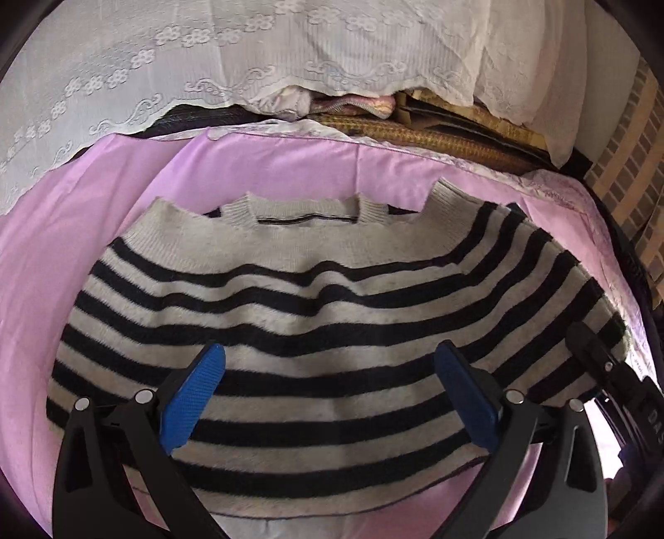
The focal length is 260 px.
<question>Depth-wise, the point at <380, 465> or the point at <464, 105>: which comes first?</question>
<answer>The point at <380, 465></answer>
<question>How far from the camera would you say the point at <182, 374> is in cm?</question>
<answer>About 7.7 cm</answer>
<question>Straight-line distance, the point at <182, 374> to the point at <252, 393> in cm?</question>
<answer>About 5.1 cm</answer>
